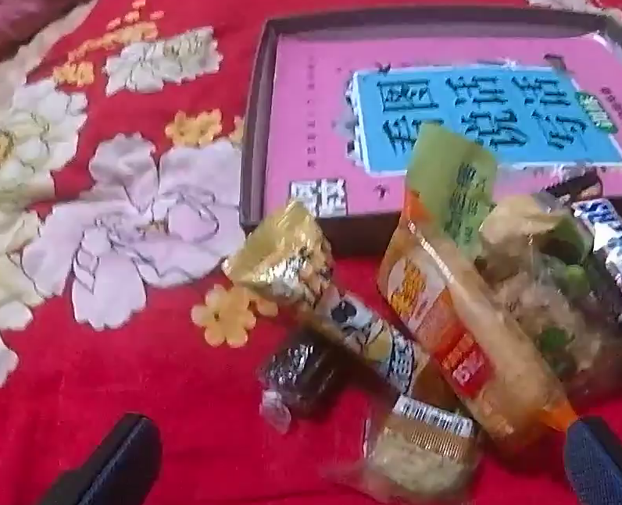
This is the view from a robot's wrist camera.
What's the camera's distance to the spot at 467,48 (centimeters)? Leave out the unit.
32.5
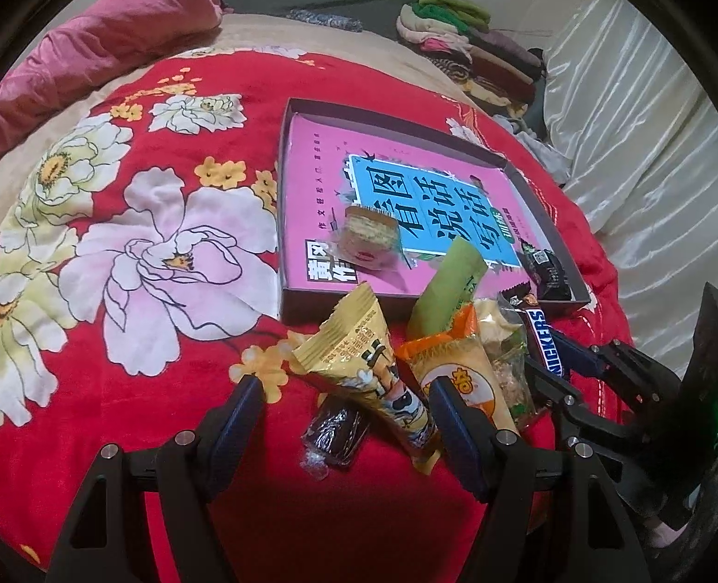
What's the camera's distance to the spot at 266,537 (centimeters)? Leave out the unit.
8.9
